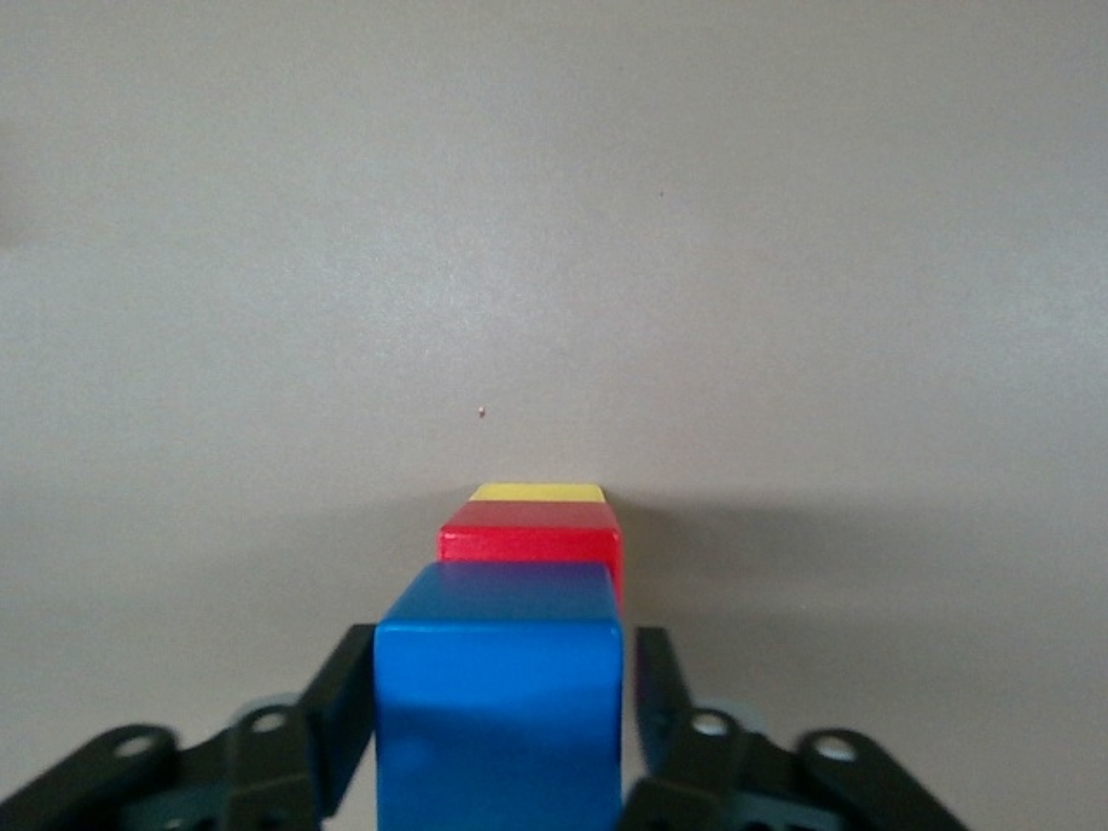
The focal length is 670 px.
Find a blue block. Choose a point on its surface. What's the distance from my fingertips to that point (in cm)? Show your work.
Where the fingertips would meet: at (514, 662), depth ≈ 16.4 cm
Blue block: at (497, 657), depth ≈ 13.2 cm
Forward = object depth − fingertip depth = 13.2 − 16.4 = -3.2 cm
Right of the fingertips ≈ -0.1 cm
Down from the fingertips ≈ -1.3 cm
Straight-line distance = √(forward² + right² + down²) = √((-3.2)² + (-0.1)² + (-1.3)²) = 3.5 cm
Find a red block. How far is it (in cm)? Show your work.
Position in the image: (509, 532)
Opposite edges: (454, 516), (620, 552)
Apparent span = √((620 − 454)² + (552 − 516)²) = 170 px
Physical span ≈ 5.0 cm
Depth = focal length × physical span ÷ apparent span = 670 × 5.0 ÷ 170 = 19.7 cm
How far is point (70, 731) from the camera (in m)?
0.286
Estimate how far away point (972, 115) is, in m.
0.268
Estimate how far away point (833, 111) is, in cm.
26.9
